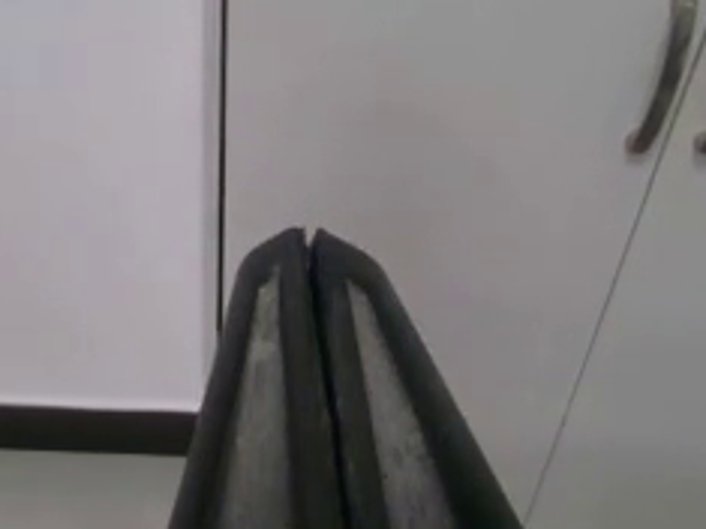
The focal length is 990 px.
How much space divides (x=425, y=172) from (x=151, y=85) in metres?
0.313

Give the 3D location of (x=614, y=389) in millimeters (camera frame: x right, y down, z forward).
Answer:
(159, 78, 634)

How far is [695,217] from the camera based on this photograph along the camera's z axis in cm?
55.0

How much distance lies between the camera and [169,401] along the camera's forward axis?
0.970 metres

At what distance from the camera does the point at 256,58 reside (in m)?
0.455

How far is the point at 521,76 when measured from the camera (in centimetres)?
48.2

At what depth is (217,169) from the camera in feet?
1.596

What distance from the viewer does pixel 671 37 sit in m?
0.475

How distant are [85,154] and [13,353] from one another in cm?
24.7

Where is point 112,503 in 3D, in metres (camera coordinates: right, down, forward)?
(-0.241, 0.239, 0.957)

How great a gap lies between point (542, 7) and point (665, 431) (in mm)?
323

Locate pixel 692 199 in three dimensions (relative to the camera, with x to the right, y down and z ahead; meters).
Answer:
(0.174, -0.033, 0.542)

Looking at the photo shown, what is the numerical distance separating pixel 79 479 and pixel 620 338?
0.594 m

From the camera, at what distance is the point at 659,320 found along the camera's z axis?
597 millimetres

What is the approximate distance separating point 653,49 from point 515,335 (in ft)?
0.615

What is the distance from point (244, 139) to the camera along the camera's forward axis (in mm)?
482

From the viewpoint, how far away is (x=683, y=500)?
2.344 feet

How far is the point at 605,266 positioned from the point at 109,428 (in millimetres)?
585
